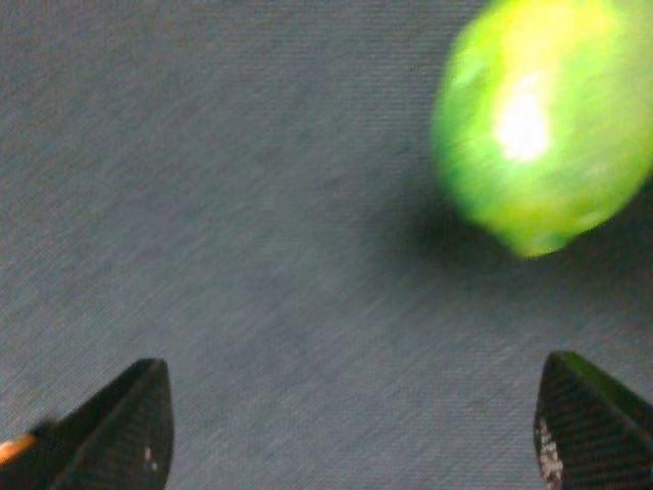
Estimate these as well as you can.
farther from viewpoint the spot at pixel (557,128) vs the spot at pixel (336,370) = the spot at pixel (336,370)
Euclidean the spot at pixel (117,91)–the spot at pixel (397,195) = 4.1 in
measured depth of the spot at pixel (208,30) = 8.5 in
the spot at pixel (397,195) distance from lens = 8.7 in
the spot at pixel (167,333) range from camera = 9.2 in
